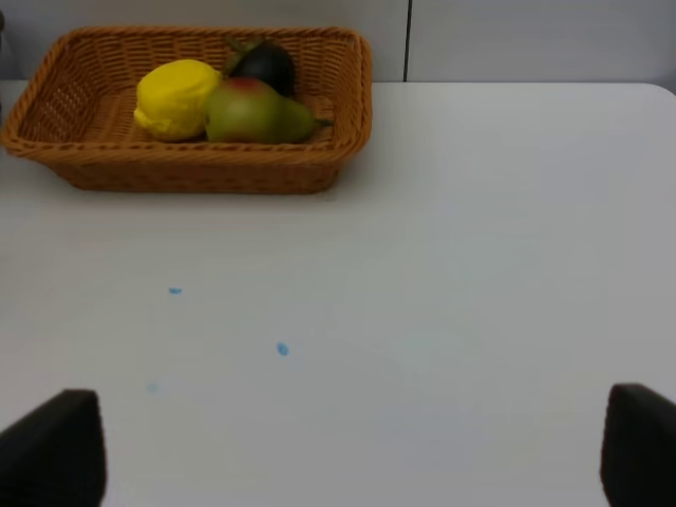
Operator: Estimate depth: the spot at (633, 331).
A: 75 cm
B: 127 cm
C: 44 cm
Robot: C
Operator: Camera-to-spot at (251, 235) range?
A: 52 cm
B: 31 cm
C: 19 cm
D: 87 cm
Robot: A
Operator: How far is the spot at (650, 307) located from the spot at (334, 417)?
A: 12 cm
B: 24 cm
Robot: B
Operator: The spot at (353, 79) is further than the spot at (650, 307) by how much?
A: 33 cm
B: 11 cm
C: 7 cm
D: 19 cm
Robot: B
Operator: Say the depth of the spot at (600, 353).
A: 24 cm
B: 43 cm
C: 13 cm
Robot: B
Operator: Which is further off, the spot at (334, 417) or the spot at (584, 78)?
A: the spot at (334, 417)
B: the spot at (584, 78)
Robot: B
